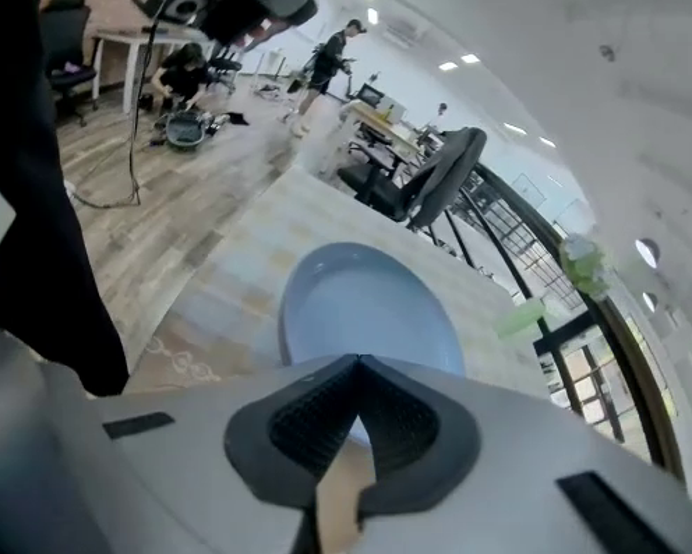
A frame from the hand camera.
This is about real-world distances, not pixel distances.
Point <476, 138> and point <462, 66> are 14 feet apart.
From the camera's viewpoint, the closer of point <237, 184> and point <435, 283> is point <435, 283>.
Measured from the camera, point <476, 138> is 3 feet away.
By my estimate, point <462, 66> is 9 feet from the camera.
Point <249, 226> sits 1 foot from the camera.
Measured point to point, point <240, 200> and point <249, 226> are 4 feet apart.
